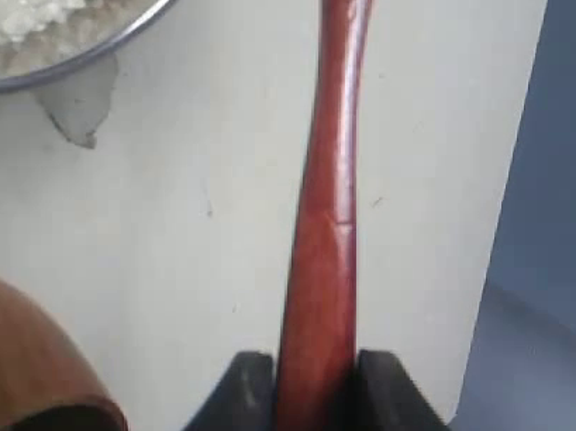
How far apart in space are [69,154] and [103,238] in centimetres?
4.2

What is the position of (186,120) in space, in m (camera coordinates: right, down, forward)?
(-0.039, -0.037, 0.274)

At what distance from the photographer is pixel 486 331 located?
1.133 meters

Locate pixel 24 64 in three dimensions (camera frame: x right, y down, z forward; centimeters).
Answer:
(-5.4, -3.1, 14.7)

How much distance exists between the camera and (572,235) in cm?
88.5

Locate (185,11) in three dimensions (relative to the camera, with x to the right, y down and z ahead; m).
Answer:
(-0.036, -0.072, 0.250)

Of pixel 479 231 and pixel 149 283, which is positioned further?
pixel 479 231

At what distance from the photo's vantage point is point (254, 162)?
1.036ft

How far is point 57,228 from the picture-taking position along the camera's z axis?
0.824 ft

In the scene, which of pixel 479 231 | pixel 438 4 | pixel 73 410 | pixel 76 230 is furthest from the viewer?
pixel 479 231

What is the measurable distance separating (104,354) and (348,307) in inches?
8.38

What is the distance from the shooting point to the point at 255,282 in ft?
1.186

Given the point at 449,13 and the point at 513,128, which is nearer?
the point at 449,13

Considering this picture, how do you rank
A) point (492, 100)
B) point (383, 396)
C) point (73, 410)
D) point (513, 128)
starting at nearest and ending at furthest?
point (383, 396)
point (73, 410)
point (492, 100)
point (513, 128)

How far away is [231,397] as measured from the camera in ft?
0.319

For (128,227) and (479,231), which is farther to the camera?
(479,231)

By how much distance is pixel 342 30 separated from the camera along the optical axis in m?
0.115

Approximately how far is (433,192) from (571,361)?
0.684 m

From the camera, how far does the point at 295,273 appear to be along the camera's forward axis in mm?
112

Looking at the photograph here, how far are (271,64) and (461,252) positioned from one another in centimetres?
32.5

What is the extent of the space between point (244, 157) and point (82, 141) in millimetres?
85

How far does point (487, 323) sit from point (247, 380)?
1.080 m

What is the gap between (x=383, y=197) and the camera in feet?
1.389
